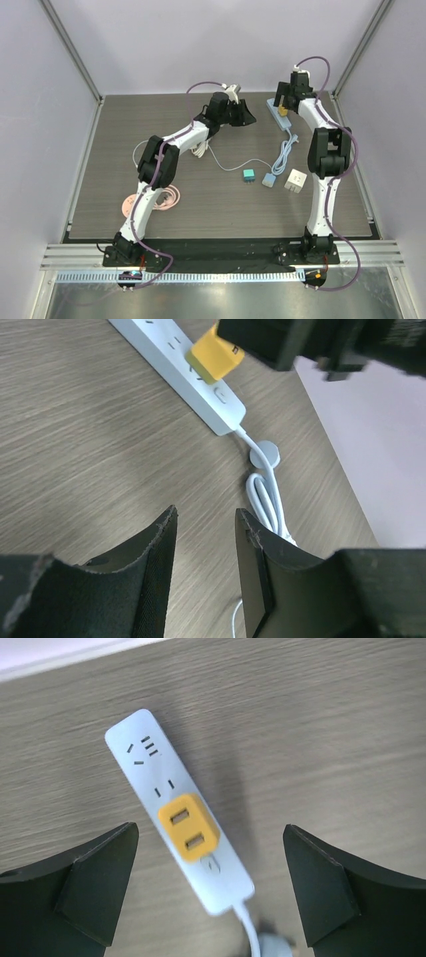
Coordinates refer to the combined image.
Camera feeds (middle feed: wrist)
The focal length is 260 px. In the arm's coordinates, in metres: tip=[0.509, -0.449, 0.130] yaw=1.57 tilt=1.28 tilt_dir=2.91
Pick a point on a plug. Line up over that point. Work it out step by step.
Plug: pixel (214, 355)
Spot straight below the gripper: (134, 531)
Error right in the picture: about 0.035 m
Error up in the picture: about 0.160 m
Picture right, in the arm's axes = (cos(yaw), sin(yaw)) = (cos(1.57), sin(1.57)) = (0.001, 1.000)
Picture up, in the arm's axes = (-sin(yaw), cos(yaw)) = (-1.000, 0.001)
Move = error right * picture right + error up * picture up = 0.035 * (0.001, 1.000) + 0.160 * (-1.000, 0.001) = (-0.160, 0.035) m
Target = tip + move = (0.509, -0.449) + (-0.160, 0.035) = (0.349, -0.414) m
Distance to move = sqrt((-0.160)^2 + 0.035^2) = 0.164 m
Lined up before the move (within 0.02 m)? 0.164 >= 0.02, so no
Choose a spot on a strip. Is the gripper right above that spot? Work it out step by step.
Strip: pixel (220, 412)
Spot straight below the gripper: (134, 531)
Error right in the picture: about 0.070 m
Error up in the picture: about 0.129 m
Picture right, in the arm's axes = (cos(yaw), sin(yaw)) = (cos(1.57), sin(1.57)) = (0.001, 1.000)
Picture up, in the arm's axes = (-sin(yaw), cos(yaw)) = (-1.000, 0.001)
Move = error right * picture right + error up * picture up = 0.070 * (0.001, 1.000) + 0.129 * (-1.000, 0.001) = (-0.129, 0.070) m
Target = tip + move = (0.509, -0.449) + (-0.129, 0.070) = (0.380, -0.379) m
Distance to move = sqrt((-0.129)^2 + 0.070^2) = 0.147 m
Lined up (within 0.02 m)? 0.147 >= 0.02, so no
